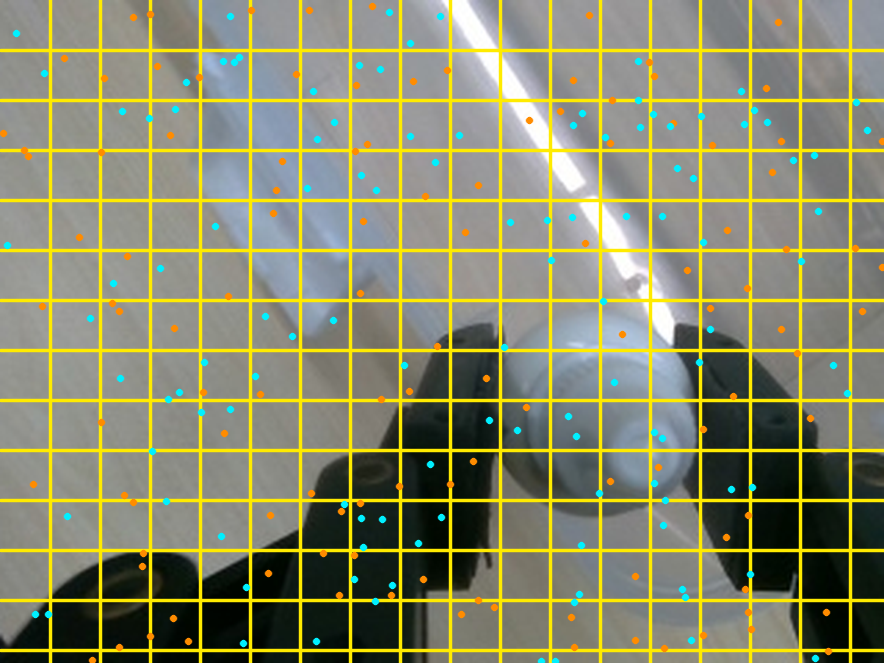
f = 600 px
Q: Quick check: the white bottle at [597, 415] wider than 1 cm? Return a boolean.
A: true
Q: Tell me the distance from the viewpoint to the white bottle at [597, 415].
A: 7.7 cm
